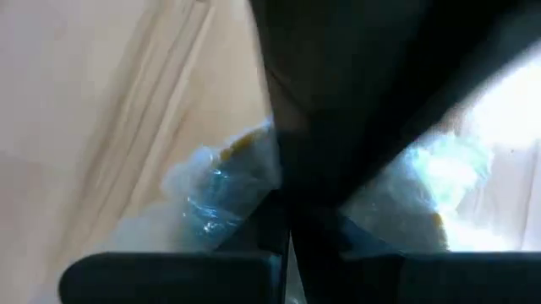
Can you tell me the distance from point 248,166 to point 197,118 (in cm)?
3.4

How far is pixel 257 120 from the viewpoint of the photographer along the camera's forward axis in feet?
0.440

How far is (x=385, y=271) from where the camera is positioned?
0.125ft

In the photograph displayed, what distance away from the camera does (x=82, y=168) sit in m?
0.125

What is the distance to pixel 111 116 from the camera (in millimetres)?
127

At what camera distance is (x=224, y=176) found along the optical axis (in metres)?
0.127

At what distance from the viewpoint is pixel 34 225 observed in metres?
0.122

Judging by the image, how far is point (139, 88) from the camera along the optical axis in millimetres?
129

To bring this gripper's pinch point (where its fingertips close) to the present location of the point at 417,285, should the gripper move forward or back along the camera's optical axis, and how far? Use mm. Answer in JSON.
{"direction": "back", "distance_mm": 73}

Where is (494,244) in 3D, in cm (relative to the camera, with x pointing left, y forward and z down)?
(-12.3, 14.9, 5.0)

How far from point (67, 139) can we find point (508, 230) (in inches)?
9.13

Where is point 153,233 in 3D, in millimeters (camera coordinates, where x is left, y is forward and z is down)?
(55, 128, 38)

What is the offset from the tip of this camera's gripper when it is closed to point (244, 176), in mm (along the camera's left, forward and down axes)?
(23, 17, -8)

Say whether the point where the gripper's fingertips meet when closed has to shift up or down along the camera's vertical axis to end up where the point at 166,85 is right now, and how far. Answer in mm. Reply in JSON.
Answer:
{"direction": "up", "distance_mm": 51}

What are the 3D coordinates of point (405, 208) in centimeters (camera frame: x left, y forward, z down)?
(-6.3, 12.8, 2.6)

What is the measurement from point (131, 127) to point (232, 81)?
5.2 centimetres

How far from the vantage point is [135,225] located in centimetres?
12.7

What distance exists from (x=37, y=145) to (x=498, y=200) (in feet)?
0.771

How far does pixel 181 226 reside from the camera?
5.08 inches

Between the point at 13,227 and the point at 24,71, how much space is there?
0.070 metres

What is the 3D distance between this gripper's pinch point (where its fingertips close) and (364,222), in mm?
38

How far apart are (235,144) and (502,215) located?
15.2 cm
